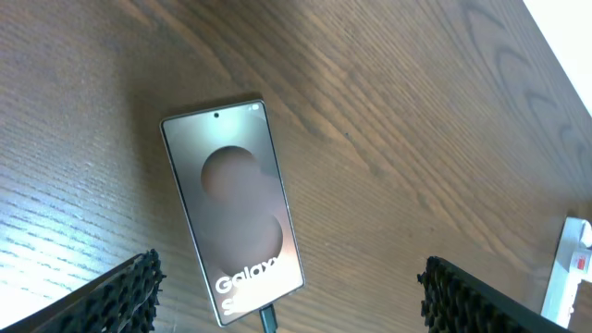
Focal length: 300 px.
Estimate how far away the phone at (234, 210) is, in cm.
23.3
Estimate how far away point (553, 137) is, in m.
0.522
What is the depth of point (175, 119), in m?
0.201
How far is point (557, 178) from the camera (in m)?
0.540
